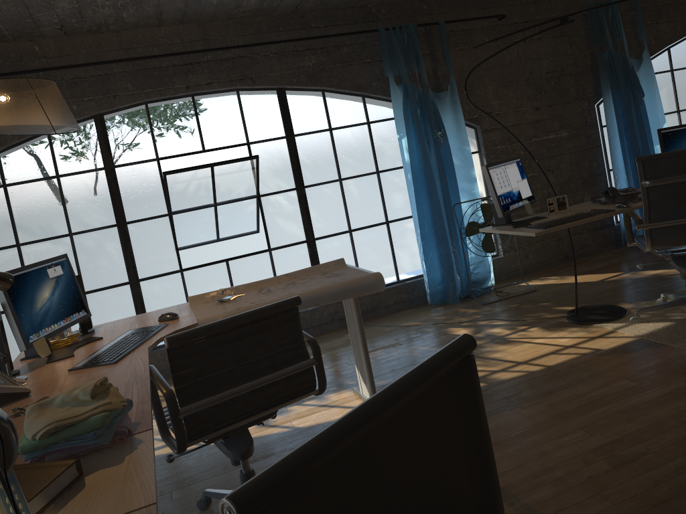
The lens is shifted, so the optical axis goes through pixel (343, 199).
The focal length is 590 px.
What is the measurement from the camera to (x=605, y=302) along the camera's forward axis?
410cm

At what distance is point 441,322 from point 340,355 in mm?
824

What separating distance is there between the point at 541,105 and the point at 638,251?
1.59 metres

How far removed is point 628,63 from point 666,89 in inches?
156

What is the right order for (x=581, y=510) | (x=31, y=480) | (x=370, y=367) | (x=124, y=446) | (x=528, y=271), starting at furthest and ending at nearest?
(x=528, y=271), (x=370, y=367), (x=581, y=510), (x=124, y=446), (x=31, y=480)

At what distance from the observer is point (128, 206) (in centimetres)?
1840

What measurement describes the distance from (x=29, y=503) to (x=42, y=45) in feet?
12.0

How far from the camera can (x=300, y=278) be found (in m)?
3.13

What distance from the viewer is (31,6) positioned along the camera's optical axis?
3400 mm

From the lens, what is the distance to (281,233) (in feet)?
54.5

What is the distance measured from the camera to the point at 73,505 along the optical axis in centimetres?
115

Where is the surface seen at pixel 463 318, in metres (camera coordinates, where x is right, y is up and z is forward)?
(0.89, -0.88, 4.36)

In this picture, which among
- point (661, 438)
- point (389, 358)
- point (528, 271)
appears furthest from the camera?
point (528, 271)

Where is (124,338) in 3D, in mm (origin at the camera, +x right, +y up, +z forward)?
(-904, -578, 2451)

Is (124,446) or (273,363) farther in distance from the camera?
(273,363)

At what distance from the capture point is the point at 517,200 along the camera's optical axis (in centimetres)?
352

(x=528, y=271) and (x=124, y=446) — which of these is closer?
(x=124, y=446)

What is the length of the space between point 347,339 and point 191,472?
5.86 ft

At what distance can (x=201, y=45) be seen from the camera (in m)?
4.39

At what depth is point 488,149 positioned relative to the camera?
5.18 m

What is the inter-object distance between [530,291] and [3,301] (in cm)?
372

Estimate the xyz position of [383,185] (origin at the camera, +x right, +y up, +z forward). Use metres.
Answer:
(1.09, 0.39, 15.91)

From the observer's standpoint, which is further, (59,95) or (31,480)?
(59,95)
